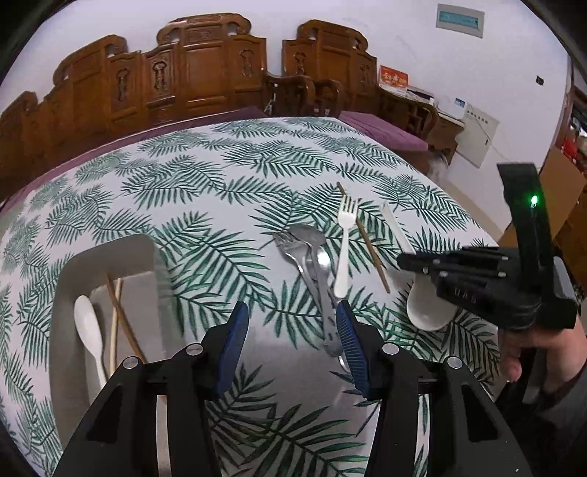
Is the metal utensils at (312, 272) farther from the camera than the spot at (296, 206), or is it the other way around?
spot at (296, 206)
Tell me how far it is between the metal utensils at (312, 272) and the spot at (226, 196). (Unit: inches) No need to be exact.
7
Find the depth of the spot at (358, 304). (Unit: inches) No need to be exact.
8
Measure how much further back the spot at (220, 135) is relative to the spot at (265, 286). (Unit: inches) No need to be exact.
10
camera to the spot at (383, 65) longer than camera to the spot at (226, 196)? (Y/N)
Y
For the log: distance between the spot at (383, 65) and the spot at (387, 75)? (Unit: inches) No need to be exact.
4
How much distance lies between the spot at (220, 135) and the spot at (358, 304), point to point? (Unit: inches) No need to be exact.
19
